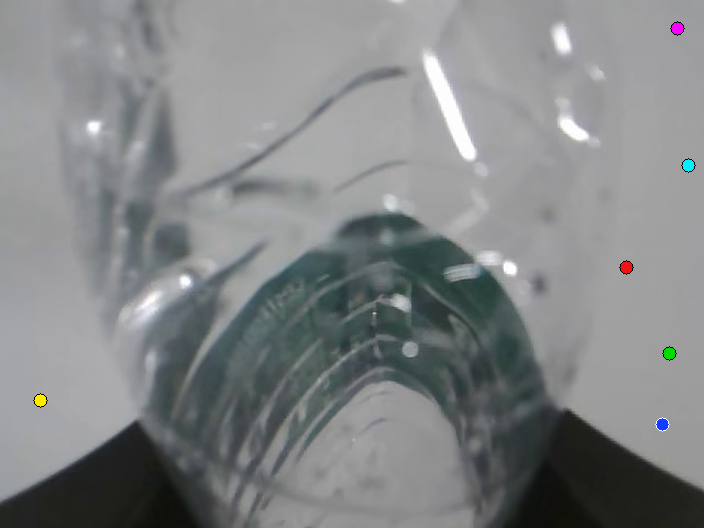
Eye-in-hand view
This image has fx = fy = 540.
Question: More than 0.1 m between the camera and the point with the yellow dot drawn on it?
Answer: Yes.

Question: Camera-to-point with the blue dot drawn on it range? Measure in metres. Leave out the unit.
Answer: 0.258

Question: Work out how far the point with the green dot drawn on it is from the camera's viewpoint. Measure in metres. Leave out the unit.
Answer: 0.262

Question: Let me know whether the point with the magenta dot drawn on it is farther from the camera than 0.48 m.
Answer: No.

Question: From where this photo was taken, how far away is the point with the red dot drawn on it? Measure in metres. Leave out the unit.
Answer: 0.272

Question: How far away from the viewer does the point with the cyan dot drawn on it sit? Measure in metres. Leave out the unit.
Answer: 0.268

